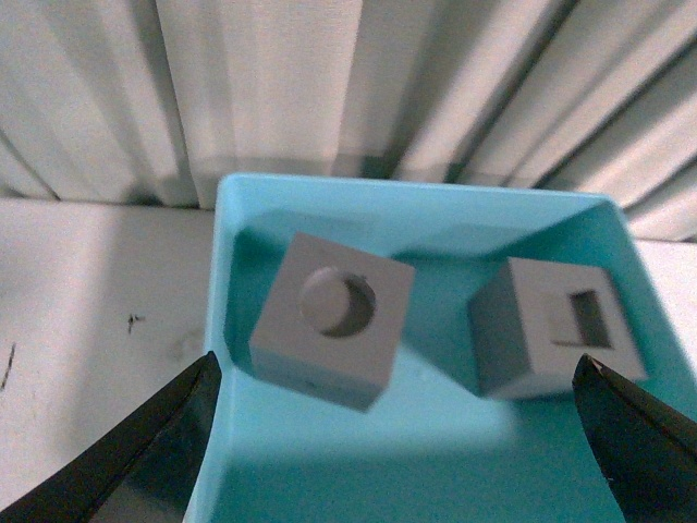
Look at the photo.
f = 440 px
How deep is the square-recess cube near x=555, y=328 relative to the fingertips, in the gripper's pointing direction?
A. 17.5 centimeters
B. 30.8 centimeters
A
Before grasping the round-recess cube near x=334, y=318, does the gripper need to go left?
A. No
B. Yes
B
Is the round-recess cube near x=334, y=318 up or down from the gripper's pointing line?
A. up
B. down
B
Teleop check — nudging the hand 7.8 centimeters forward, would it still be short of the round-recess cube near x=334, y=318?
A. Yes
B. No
A
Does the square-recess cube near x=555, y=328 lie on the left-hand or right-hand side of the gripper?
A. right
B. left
A
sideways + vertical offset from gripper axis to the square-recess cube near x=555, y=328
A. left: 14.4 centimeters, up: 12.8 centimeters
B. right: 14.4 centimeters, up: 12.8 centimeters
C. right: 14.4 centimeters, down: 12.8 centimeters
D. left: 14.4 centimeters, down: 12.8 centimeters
C
